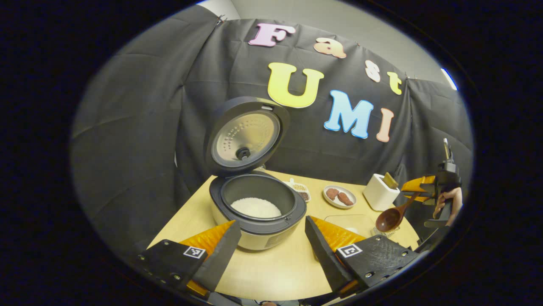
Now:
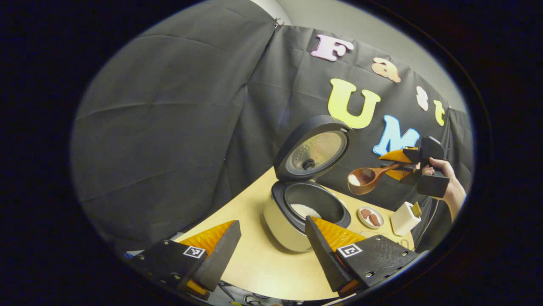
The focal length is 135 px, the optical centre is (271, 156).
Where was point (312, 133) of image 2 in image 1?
[225, 118]
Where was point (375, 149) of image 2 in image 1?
[326, 125]
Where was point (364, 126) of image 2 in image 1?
[309, 104]
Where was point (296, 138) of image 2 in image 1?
[211, 127]
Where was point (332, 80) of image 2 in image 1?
[270, 65]
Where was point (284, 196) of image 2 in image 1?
[221, 195]
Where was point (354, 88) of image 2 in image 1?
[294, 69]
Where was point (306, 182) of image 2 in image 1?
[249, 173]
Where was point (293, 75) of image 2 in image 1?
[229, 66]
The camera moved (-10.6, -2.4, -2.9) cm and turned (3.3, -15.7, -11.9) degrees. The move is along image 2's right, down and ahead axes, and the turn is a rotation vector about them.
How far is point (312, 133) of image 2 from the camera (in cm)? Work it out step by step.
In image 1: (225, 118)
Lens distortion: too large to triangulate
Depth by eye ≈ 33.3 cm
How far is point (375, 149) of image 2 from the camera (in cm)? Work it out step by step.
In image 1: (326, 125)
Lens distortion: too large to triangulate
Depth by eye ≈ 77.1 cm
